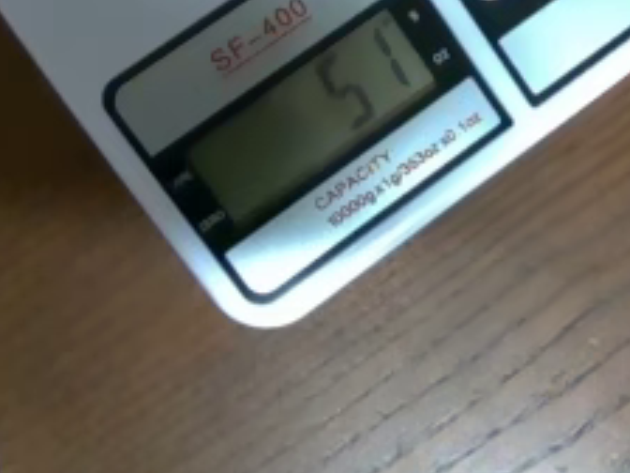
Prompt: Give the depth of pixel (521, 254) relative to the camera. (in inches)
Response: 8.3 in

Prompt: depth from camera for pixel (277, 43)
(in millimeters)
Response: 189 mm

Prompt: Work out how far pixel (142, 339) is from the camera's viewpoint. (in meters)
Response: 0.208 m

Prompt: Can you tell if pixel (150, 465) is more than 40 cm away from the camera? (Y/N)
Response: N

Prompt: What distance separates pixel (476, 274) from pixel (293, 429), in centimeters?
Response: 5.3 cm

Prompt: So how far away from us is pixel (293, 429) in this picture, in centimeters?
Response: 21.0 cm

